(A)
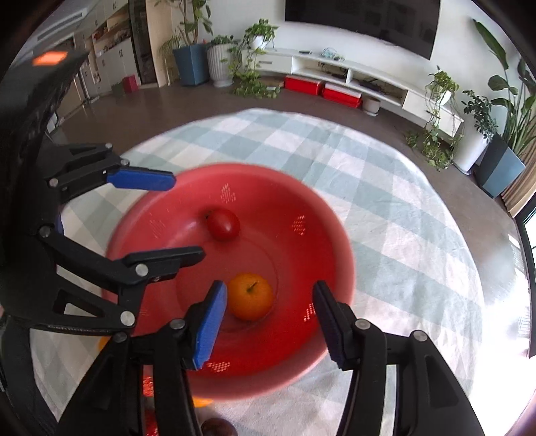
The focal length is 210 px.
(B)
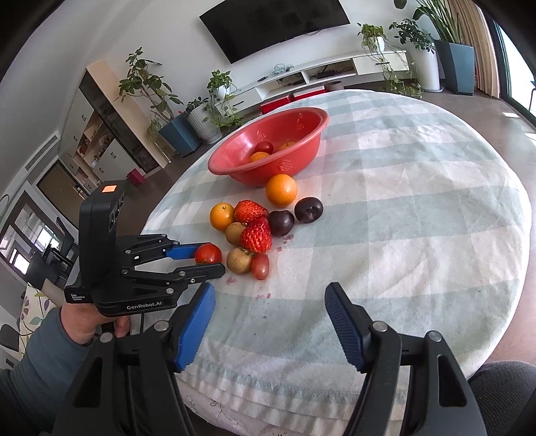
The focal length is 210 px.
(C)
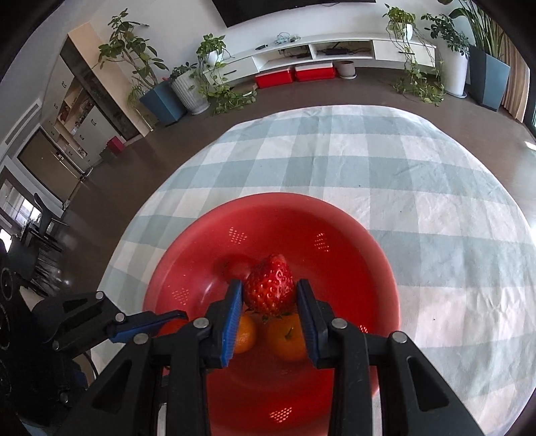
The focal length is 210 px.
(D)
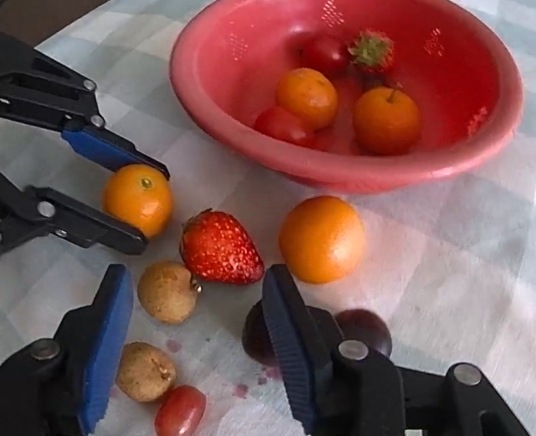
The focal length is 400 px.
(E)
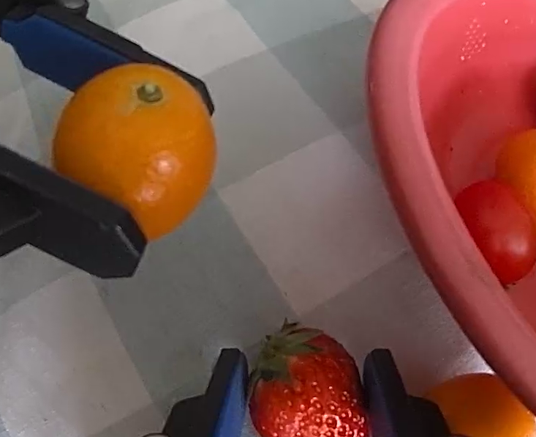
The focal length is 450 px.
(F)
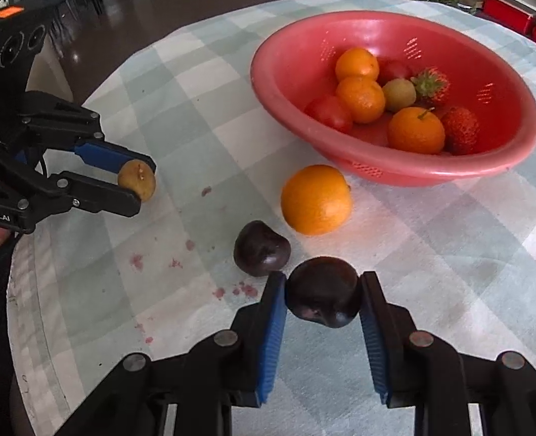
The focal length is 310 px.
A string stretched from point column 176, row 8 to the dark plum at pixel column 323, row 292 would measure 255.1 centimetres.
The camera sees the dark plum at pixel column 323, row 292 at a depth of 10.9 centimetres.
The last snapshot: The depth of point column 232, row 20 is 36.2 centimetres.
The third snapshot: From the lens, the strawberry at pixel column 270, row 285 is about 10.9 centimetres away.
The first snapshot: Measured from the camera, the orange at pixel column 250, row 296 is 14.9 centimetres away.
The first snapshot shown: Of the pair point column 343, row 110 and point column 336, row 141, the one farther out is point column 343, row 110.
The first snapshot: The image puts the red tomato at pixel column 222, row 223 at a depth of 19.3 centimetres.
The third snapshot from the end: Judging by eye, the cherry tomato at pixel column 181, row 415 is 14.3 centimetres from the camera.
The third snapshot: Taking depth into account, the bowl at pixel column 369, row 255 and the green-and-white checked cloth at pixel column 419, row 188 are 13.9 centimetres apart.
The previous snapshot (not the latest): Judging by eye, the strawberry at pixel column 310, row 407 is 10.4 centimetres from the camera.
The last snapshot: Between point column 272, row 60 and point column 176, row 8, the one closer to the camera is point column 272, row 60.
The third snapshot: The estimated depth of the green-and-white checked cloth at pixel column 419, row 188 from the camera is 18.2 centimetres.
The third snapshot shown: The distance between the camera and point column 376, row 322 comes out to 10.0 centimetres.
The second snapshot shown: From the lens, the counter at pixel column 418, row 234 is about 14.9 centimetres away.
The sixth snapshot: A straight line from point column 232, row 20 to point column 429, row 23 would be 26.7 centimetres long.
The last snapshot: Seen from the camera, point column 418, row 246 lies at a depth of 16.0 centimetres.
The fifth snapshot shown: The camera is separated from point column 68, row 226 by 7.3 centimetres.
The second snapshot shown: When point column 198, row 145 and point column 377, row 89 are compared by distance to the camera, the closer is point column 377, row 89.
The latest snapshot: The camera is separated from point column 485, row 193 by 17.0 centimetres.
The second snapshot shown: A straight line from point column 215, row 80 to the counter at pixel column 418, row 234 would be 233.5 centimetres long.
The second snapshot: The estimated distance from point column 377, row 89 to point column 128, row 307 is 225.8 centimetres.
